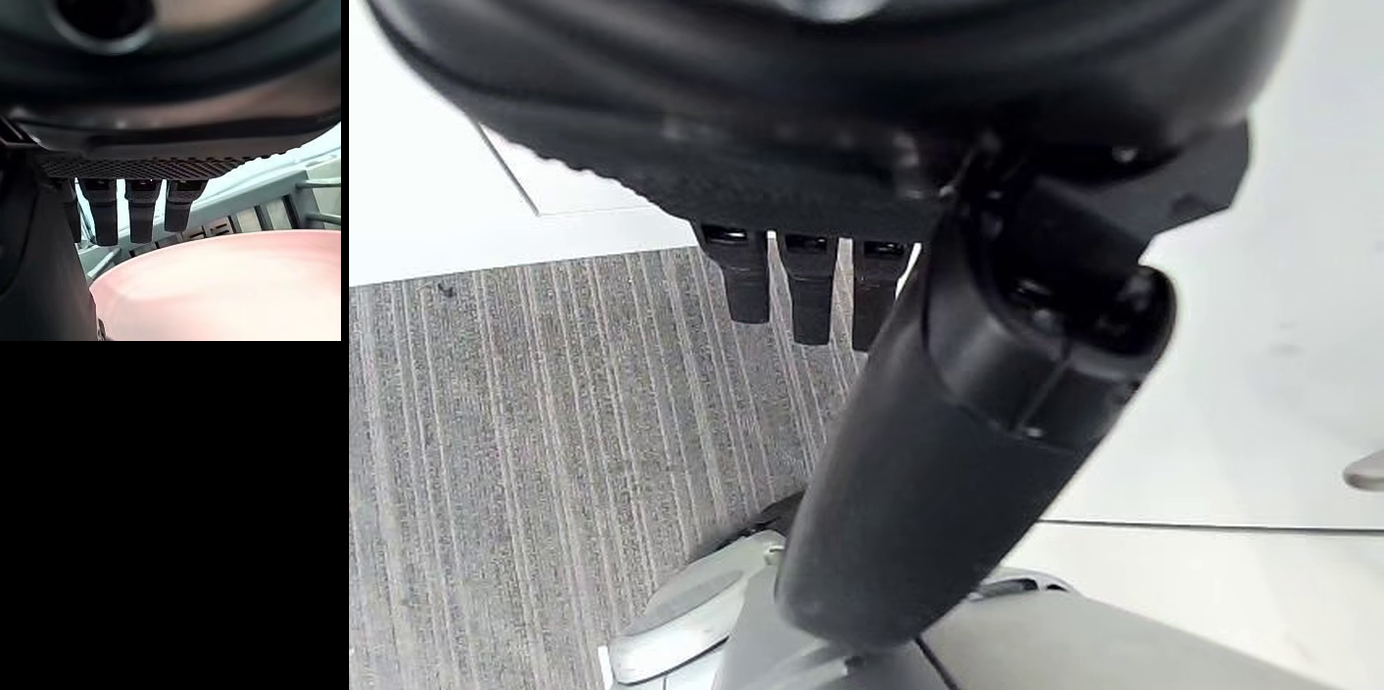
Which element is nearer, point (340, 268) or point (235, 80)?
point (235, 80)

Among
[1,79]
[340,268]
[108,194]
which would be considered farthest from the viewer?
[340,268]

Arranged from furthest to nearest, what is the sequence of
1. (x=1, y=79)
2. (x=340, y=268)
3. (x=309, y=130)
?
1. (x=340, y=268)
2. (x=309, y=130)
3. (x=1, y=79)

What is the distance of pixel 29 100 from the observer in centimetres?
4.9

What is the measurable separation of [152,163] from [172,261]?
0.181 metres

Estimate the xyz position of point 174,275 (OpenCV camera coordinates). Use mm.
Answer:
(3, 84, 228)

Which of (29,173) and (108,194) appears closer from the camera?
(29,173)

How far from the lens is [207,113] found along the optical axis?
0.056 m

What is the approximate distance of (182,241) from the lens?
372 mm

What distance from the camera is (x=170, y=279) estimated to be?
0.223 m

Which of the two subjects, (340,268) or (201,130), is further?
(340,268)

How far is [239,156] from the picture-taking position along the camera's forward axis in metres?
0.076

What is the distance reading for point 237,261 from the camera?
0.238 meters

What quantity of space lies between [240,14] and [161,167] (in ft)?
0.159

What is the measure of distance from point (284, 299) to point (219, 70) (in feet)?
0.554

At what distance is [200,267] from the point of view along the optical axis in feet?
0.780

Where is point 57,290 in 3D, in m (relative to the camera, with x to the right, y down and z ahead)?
(-0.024, 0.025, 0.057)

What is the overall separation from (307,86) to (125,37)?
3.3 cm

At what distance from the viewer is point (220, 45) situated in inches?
1.96

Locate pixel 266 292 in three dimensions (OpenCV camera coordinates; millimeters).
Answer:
(62, 80, 191)

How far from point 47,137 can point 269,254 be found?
0.710 ft

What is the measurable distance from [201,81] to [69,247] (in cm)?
4.4

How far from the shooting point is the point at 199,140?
64 mm
